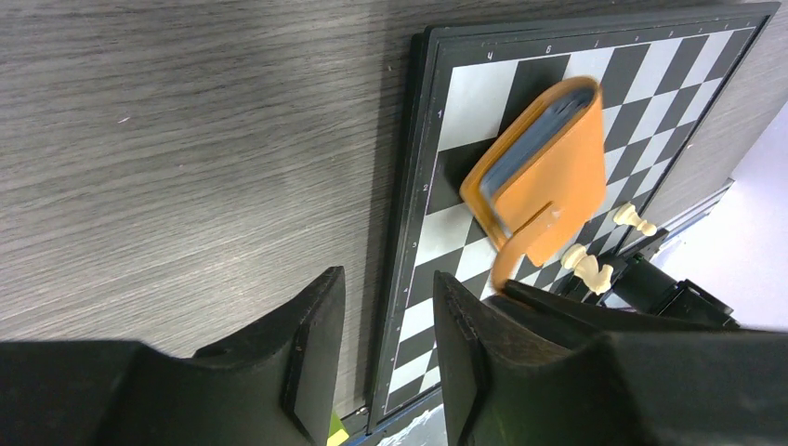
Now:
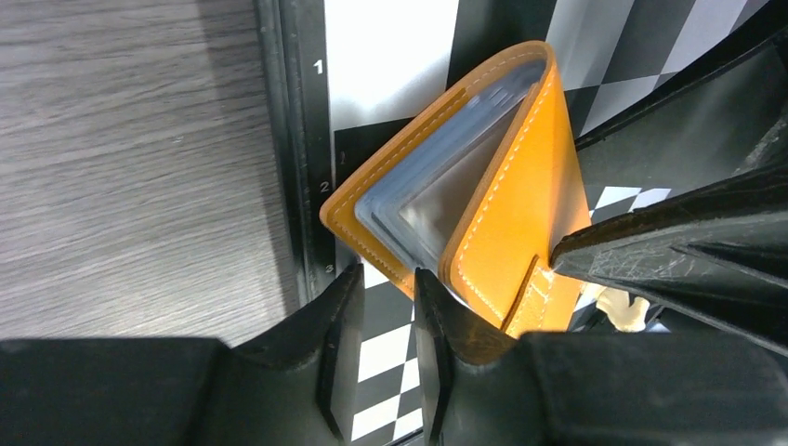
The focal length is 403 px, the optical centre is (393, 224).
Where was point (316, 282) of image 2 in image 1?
[404, 255]
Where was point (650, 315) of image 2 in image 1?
hidden
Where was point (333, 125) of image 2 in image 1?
[438, 148]
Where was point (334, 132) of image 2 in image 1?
[438, 152]
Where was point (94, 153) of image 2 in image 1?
[287, 169]
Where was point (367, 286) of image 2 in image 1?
[431, 258]
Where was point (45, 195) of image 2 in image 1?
[254, 198]
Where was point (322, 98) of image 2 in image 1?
[437, 132]
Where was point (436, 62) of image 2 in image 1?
[498, 107]
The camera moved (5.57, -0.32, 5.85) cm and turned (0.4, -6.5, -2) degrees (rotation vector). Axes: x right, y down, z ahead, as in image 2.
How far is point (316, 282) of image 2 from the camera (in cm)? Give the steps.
Same point in image 1: (404, 255)
Lens distortion: small
Corrected for the turn = (404, 255) rotated by (-0.4, 6.5, 2) degrees = (449, 259)
Parallax in x = 449 - 316 = 133 px
Pixels from centre = 449 - 393 = 56 px
Depth = (focal length * move right - pixels from centre * move ahead) / parallax = (403 * 5.57 - 56 * 5.85) / 133 = (2244.71 - 327.6) / 133 = 1917.11 / 133 = 14.4 cm
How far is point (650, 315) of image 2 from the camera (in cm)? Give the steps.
Same point in image 1: hidden, so can't triangulate
Depth by eye ~ 43.0 cm
